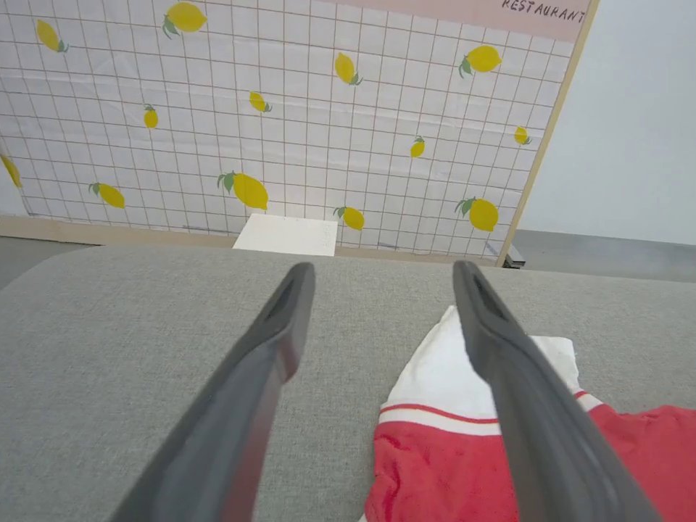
Question: Where along the depth axis is the lemon-patterned wall panel located at (x=268, y=108), counting from the camera?
1. 35.9 cm
2. 16.9 cm
3. 76.1 cm
4. 161.3 cm
Answer: 3

Question: In the actual world, the white box located at (x=287, y=234) is how far from the lemon-patterned wall panel located at (x=268, y=108)?
1. 28.4 cm
2. 95.5 cm
3. 15.5 cm
4. 52.0 cm
Answer: 1

Question: Next, the distance between the spot at pixel (x=613, y=199) and the spot at pixel (x=560, y=143).
1. 13.7 cm
2. 29.6 cm
Answer: 2

Question: What's the depth to the white box located at (x=287, y=234)?
1. 57.6 cm
2. 85.1 cm
Answer: 2

Question: I want the depth gap: how far behind the spot at pixel (x=560, y=143) is the spot at pixel (x=589, y=244)?
1. 31.6 cm
2. 21.0 cm
Answer: 2

